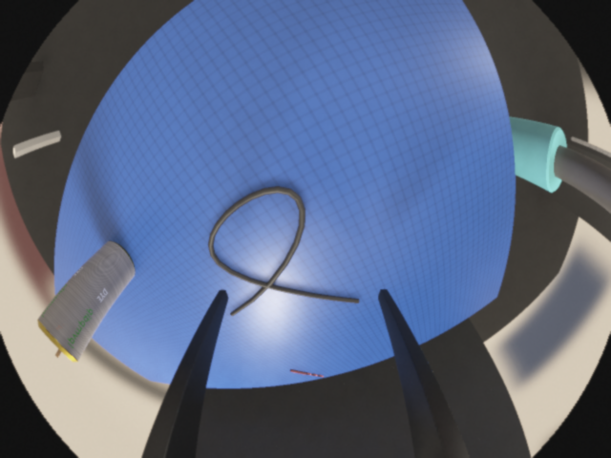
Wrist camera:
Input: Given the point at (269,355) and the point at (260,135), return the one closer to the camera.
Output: the point at (260,135)
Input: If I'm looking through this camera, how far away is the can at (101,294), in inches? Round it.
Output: roughly 4 inches
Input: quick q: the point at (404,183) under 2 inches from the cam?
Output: no
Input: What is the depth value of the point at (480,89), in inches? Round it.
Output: roughly 4 inches
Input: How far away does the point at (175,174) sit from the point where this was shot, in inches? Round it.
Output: roughly 5 inches
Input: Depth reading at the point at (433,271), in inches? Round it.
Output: roughly 7 inches
